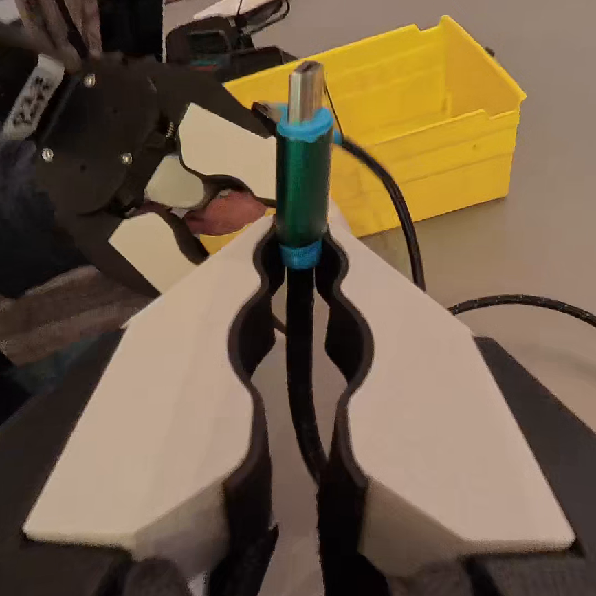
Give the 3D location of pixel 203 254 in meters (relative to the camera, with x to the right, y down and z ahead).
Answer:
(-0.044, -0.020, 0.252)

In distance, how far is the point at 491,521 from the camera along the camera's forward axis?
67mm

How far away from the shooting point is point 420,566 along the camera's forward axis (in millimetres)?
69

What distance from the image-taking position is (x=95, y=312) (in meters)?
1.692

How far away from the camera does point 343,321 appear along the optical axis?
102 millimetres

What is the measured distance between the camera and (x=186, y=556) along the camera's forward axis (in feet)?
0.228

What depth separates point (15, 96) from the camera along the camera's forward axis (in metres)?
0.219

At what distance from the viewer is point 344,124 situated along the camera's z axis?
2.100ft

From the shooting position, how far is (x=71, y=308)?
174.1 centimetres

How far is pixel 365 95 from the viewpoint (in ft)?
2.042
